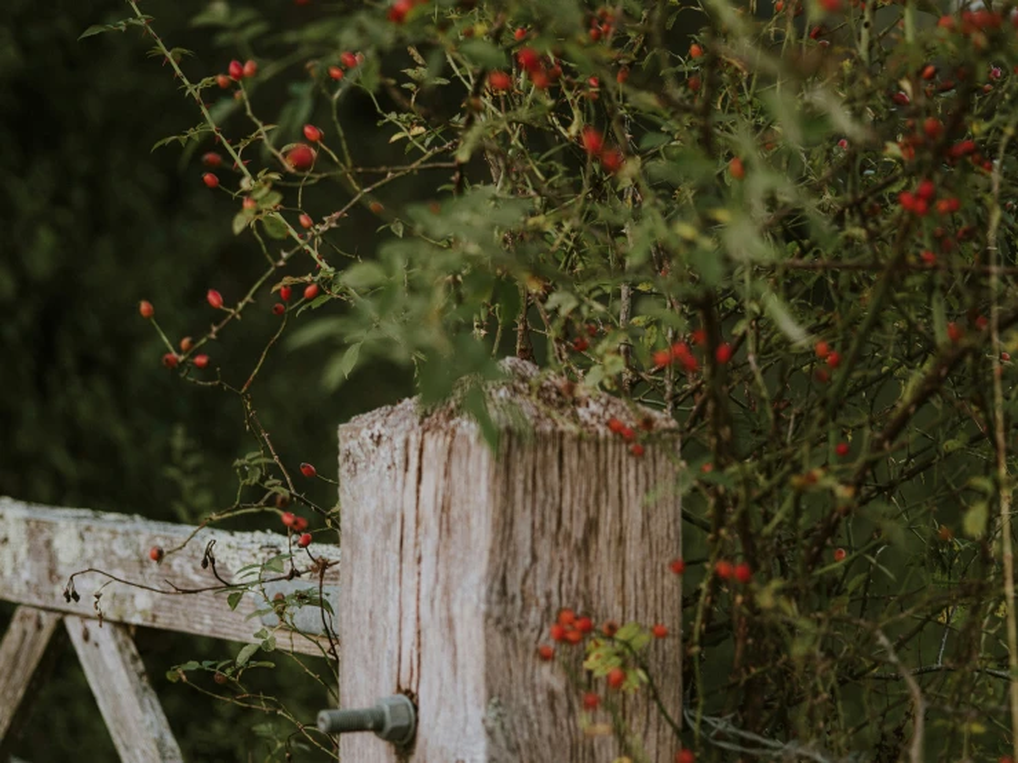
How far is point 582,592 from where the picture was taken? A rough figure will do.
37 inches

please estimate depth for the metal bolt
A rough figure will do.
38 inches

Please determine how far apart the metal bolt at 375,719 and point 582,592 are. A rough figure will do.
5 inches

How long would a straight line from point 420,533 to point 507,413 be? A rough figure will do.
4 inches

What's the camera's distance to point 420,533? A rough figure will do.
38 inches

